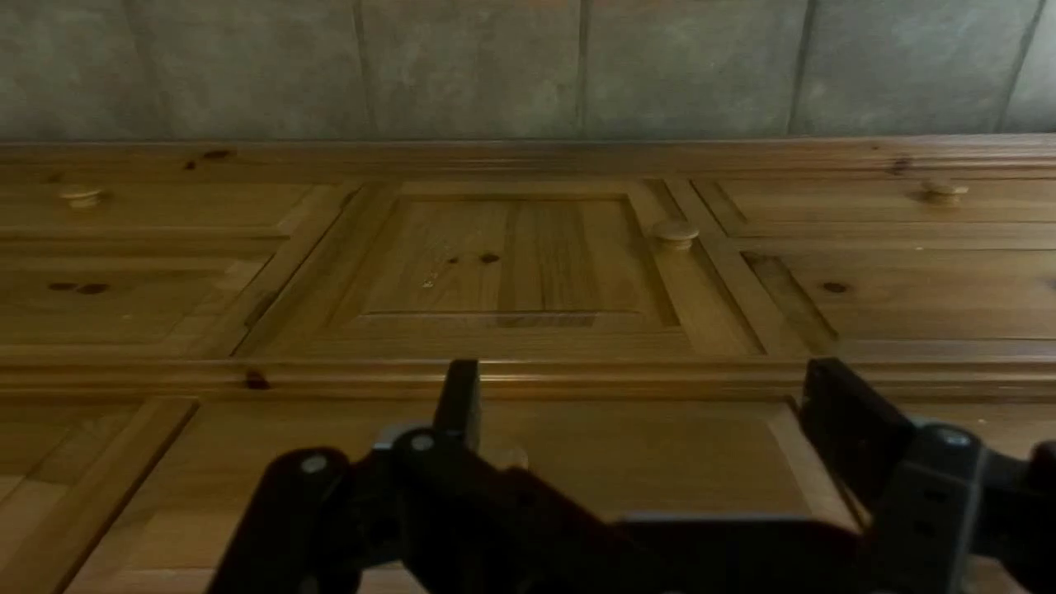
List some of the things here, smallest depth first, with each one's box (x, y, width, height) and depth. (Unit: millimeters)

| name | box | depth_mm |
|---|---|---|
| wooden cabinet | [0, 400, 193, 194] | 333 |
| wooden cabinet | [68, 399, 783, 195] | 340 |
| wooden cabinet | [745, 248, 311, 110] | 490 |
| wooden cabinet | [240, 182, 521, 179] | 553 |
| wooden cabinet | [0, 183, 332, 56] | 670 |
| wooden cabinet | [694, 173, 362, 66] | 678 |

